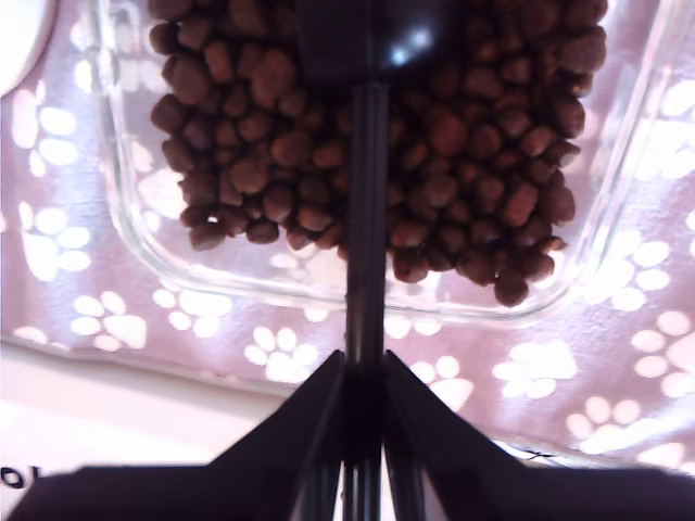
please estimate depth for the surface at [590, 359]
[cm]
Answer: 19.8 cm.
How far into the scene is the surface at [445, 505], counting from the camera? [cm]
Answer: 7.1 cm.
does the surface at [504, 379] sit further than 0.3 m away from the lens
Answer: No.
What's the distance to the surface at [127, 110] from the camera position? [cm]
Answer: 17.1 cm.
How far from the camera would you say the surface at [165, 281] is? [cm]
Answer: 20.2 cm.
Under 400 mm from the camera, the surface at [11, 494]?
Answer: Yes.
